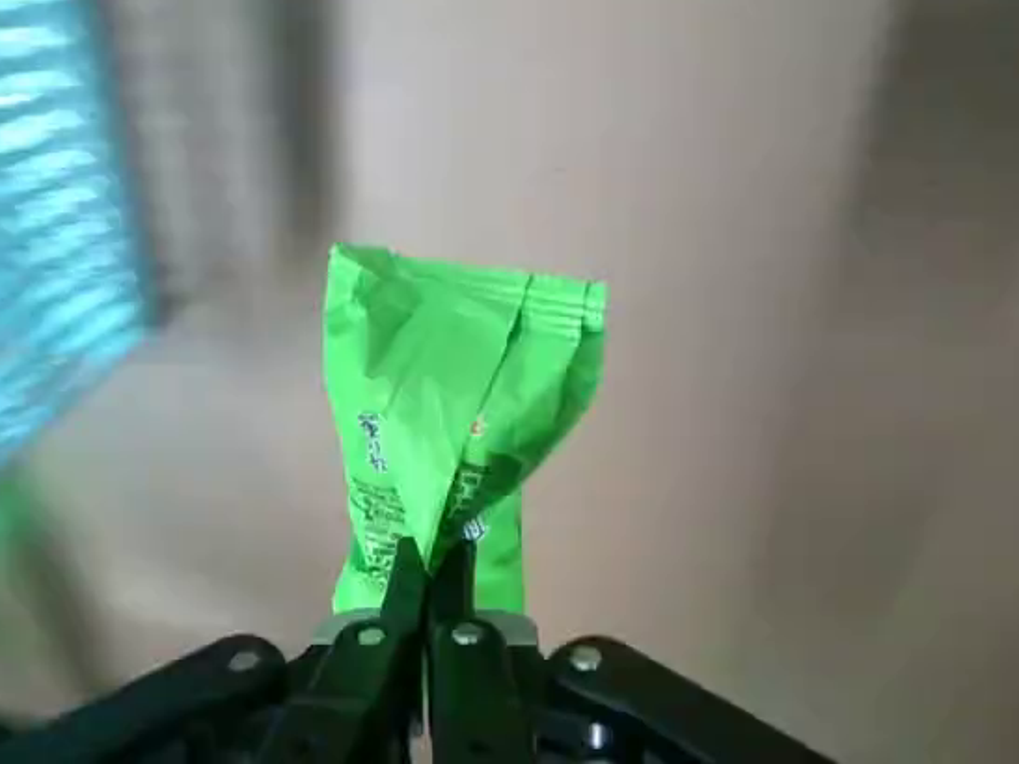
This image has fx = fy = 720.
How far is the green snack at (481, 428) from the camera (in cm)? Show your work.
Real size ≈ 4.5 cm
Endpoints: (338, 428), (569, 428)
Apparent size = 569 − 338 = 231 px
Depth = focal length × real size ÷ apparent size = 720 × 4.5 ÷ 231 = 14.0 cm
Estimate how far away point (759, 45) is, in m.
0.255
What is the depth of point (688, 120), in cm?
27.4
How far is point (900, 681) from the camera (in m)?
0.385
